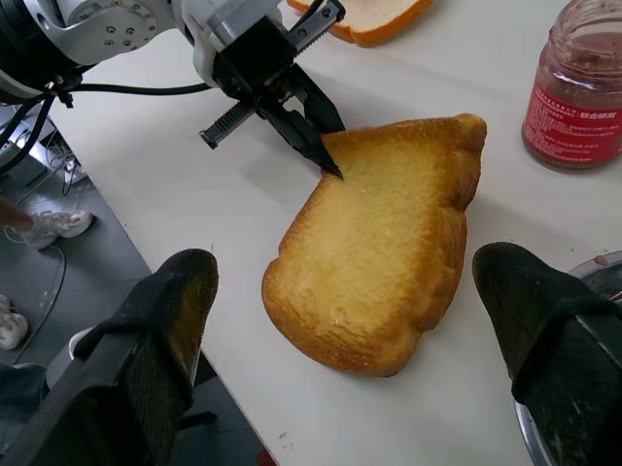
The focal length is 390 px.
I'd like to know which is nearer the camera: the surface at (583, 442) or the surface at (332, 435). The surface at (583, 442)
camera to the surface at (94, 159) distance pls 369 mm
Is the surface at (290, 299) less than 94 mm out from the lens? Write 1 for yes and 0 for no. 0
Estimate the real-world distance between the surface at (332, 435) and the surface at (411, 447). 38 mm
